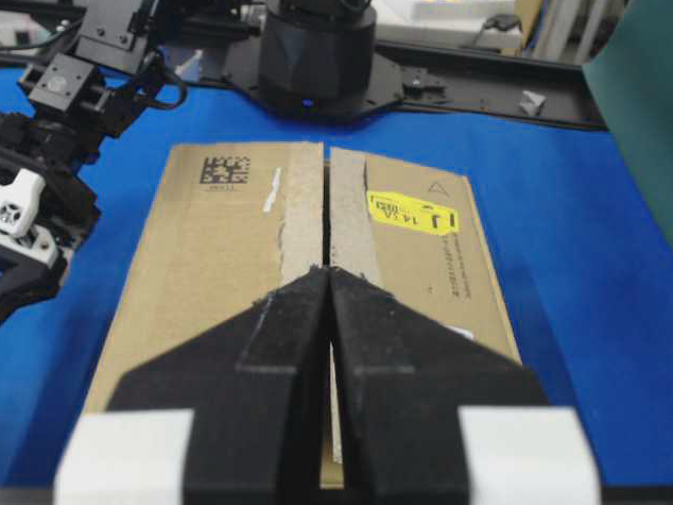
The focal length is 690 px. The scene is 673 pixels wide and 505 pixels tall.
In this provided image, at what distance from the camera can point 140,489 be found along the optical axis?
7.8cm

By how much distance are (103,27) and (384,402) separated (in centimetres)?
39.9

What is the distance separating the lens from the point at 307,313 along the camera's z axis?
0.396 ft

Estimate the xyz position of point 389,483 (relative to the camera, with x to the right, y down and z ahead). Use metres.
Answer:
(0.005, 0.024, 0.072)

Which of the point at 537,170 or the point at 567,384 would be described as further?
the point at 537,170

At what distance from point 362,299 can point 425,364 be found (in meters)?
0.033

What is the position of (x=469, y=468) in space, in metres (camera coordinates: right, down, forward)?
(0.015, 0.025, 0.079)

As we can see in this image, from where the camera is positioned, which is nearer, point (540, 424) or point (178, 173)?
point (540, 424)

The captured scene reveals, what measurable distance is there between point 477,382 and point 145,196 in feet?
1.767

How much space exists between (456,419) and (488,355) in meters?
0.022

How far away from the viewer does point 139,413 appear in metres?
0.086

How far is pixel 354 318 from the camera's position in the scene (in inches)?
4.78

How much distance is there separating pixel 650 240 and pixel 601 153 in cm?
14.2

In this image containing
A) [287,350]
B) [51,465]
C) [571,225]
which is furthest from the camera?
[571,225]

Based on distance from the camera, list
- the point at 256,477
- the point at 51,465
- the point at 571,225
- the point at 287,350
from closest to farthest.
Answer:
the point at 256,477, the point at 287,350, the point at 51,465, the point at 571,225

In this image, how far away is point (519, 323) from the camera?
1.656ft

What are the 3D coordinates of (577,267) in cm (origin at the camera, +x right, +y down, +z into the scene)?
(19.3, 1.2, 55.4)

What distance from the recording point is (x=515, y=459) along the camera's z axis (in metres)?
0.079

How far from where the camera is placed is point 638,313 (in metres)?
0.512

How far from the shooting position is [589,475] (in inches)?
3.18

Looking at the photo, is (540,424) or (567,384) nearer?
(540,424)

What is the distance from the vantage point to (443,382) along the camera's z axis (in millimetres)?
94
